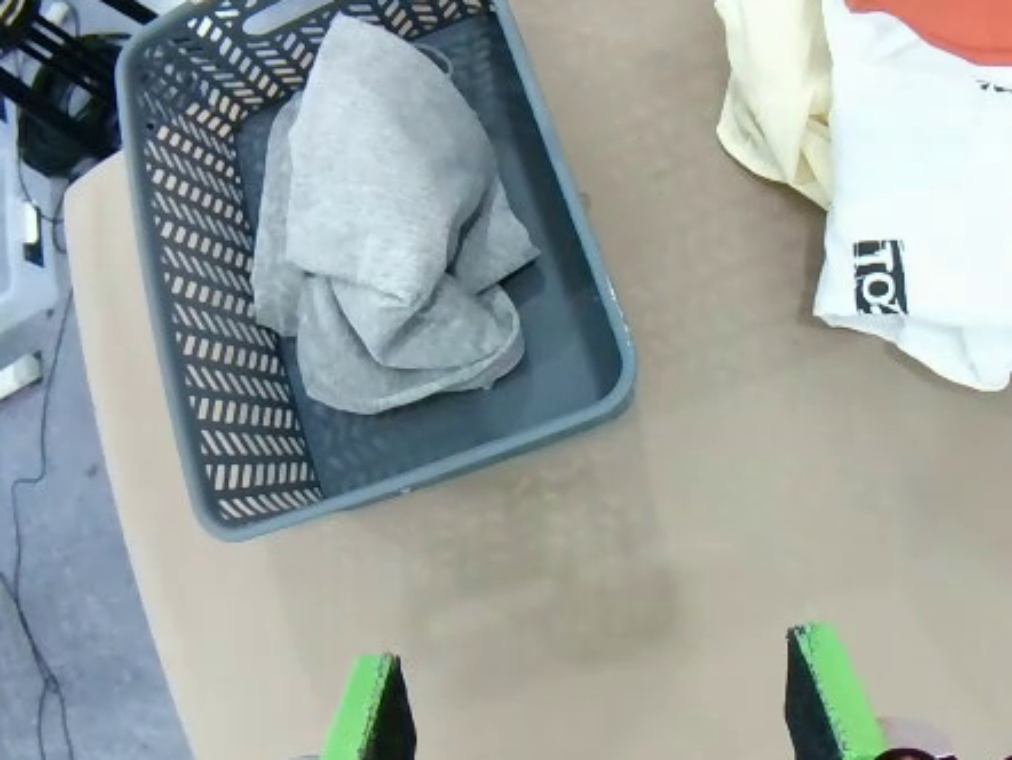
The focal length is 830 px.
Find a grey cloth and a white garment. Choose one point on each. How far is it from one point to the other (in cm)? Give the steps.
Grey cloth: at (388, 211), depth ≈ 38.7 cm
White garment: at (953, 156), depth ≈ 37.4 cm
Difference in the image plane ≈ 28.5 cm
Depth difference = 38.7 - 37.4 = 1.3 cm
Total distance = √(difference in the image plane² + depth difference²) = √(28.5² + 1.3²) = 28.5 cm
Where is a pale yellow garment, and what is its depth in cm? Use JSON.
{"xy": [775, 115], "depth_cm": 42.6}
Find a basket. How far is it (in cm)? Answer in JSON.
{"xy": [271, 458], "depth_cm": 45.3}
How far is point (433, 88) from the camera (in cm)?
42.6
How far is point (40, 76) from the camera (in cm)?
161.2
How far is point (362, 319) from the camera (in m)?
0.413
